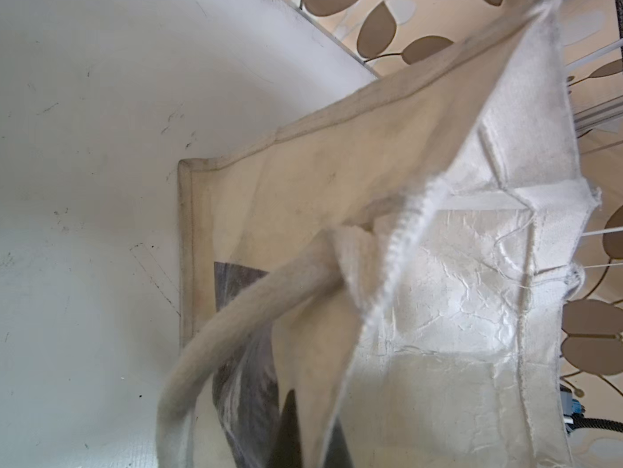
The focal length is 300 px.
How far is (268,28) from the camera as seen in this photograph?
0.42m

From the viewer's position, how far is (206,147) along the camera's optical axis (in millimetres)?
327

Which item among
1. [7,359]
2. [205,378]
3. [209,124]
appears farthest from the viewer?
[209,124]

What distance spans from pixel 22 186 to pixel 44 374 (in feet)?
0.43

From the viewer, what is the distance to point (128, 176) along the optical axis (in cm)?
27.2

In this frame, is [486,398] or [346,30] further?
[346,30]

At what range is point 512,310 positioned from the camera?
10.10 inches

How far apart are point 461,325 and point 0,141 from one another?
393mm

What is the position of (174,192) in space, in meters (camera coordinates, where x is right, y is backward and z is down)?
(-0.136, -0.294, -0.038)

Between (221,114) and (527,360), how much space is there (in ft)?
1.28

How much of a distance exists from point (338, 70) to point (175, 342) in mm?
460

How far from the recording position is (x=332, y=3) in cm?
49.3

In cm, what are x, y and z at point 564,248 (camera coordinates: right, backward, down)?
(18.8, -22.0, 1.0)

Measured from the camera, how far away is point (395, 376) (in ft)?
0.86

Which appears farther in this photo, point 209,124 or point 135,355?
point 209,124

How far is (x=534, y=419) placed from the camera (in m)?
0.26

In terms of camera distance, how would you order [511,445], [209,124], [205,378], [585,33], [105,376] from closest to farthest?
[205,378] → [105,376] → [511,445] → [209,124] → [585,33]

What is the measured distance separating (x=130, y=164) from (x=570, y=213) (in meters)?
0.35

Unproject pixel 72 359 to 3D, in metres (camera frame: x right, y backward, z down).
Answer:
(-0.180, -0.223, 0.089)

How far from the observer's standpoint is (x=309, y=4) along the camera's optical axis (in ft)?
1.62

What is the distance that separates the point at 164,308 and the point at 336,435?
0.794ft

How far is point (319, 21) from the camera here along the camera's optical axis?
0.52 meters

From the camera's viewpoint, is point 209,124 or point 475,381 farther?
point 209,124
